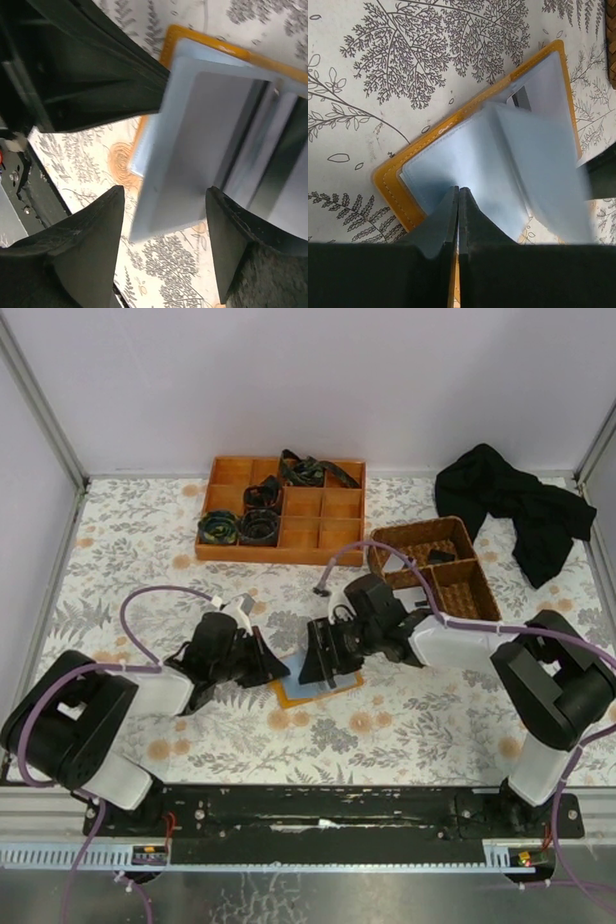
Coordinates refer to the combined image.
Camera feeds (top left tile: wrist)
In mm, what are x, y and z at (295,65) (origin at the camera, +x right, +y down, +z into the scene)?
(69, -43, 131)

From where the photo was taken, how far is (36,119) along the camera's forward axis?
0.153m

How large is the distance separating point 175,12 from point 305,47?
0.082 meters

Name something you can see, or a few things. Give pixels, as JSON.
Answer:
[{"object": "lifted leaf", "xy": [192, 141]}]

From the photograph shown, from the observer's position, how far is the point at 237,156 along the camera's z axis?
5.91 inches

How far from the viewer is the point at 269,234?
7.9 centimetres

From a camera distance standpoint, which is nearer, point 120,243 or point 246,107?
point 246,107

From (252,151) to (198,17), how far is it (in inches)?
3.33

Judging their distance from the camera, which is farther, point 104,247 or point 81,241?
point 104,247

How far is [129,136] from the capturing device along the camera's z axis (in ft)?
0.728

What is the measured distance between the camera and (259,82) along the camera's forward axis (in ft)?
0.428

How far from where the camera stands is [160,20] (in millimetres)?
179

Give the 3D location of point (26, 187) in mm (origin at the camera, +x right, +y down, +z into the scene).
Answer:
(-168, 44, 373)

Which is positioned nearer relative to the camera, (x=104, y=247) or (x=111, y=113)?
(x=104, y=247)

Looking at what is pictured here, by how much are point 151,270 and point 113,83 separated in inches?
6.46

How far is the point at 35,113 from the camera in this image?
0.151 m

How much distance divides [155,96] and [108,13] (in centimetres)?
9.5

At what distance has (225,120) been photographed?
0.128 meters
